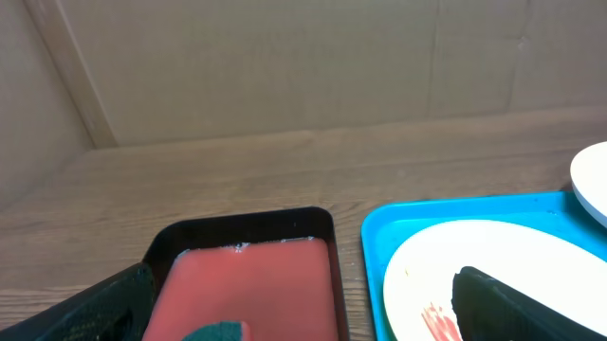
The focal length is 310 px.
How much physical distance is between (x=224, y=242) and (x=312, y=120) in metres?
0.344

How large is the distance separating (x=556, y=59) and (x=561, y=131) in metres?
0.129

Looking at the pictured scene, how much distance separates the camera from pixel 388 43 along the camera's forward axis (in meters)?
0.533

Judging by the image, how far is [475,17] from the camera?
49.9cm

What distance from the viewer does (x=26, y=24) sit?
57.3 centimetres

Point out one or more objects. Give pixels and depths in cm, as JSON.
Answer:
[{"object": "red tray", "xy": [242, 275], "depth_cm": 31.3}, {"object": "white plate", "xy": [593, 170], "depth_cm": 34.4}, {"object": "yellow-green plate", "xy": [473, 251], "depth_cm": 29.6}]

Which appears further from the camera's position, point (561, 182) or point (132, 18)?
point (132, 18)

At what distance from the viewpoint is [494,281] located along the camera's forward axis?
0.263ft

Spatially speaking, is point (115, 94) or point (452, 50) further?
point (115, 94)

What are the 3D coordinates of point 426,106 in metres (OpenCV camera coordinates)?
(0.230, -0.123, 0.583)

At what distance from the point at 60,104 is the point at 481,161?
803 millimetres

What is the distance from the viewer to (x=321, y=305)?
27.1 cm

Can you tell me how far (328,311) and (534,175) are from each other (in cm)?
33.3

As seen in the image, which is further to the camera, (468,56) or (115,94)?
(115,94)

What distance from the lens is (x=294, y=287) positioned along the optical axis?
29.1 cm

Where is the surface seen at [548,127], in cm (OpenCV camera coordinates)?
(40.7, -7.4, 50.9)

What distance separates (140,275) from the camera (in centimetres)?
8.7

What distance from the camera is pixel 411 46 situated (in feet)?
1.746
